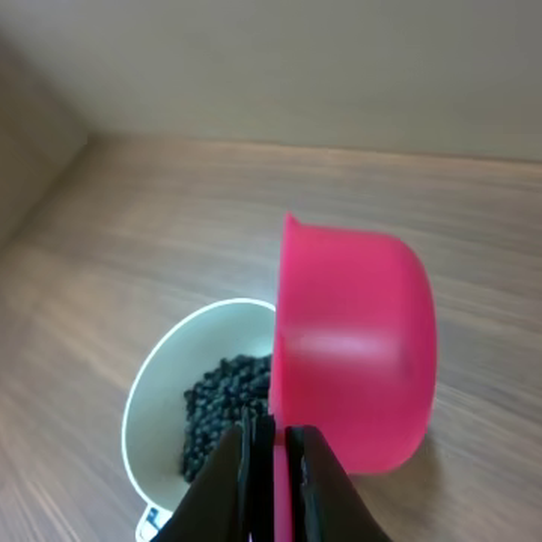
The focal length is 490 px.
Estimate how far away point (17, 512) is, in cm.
54.6
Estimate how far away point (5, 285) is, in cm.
86.1
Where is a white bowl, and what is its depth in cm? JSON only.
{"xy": [228, 330], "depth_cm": 43.1}
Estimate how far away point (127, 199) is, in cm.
80.8
